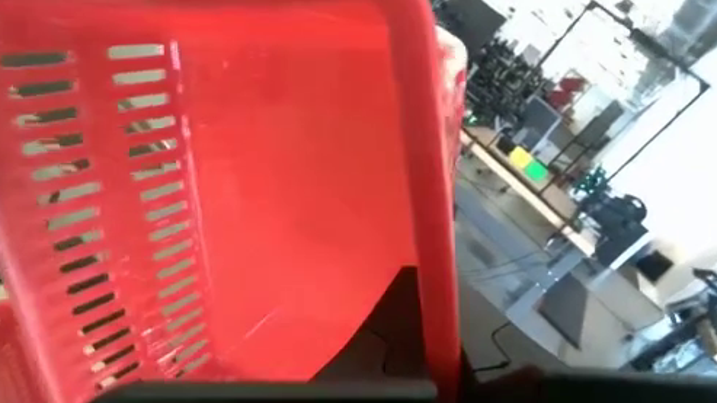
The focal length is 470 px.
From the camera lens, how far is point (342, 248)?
0.577ft

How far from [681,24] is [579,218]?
181.9cm

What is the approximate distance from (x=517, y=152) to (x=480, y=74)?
1060 millimetres

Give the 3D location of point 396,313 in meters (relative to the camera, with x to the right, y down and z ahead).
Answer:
(0.006, 0.019, 0.079)

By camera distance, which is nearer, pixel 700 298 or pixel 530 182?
pixel 530 182

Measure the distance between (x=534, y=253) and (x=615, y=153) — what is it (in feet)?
3.896

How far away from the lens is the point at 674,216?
3546 mm

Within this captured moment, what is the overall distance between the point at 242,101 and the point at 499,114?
3.678 metres

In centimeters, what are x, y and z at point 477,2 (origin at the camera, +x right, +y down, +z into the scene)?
(86.4, -144.2, 339.3)

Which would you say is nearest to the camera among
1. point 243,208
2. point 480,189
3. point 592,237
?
point 243,208

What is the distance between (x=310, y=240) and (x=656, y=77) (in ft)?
13.209

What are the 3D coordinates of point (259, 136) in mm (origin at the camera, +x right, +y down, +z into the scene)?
(-36, -24, 174)

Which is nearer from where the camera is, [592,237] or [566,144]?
[592,237]

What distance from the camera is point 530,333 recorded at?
3287 millimetres

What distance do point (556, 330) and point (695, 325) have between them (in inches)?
35.53

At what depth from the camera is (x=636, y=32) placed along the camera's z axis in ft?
11.235

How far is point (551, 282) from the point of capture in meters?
2.859

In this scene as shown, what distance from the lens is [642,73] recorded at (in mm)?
3441

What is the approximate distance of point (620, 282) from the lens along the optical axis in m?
4.551

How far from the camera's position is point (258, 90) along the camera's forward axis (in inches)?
6.59

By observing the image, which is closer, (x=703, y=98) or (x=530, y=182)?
(x=530, y=182)

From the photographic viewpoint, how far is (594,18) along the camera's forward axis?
3.512 m

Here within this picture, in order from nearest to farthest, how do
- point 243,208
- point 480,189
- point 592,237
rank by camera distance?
point 243,208 → point 592,237 → point 480,189
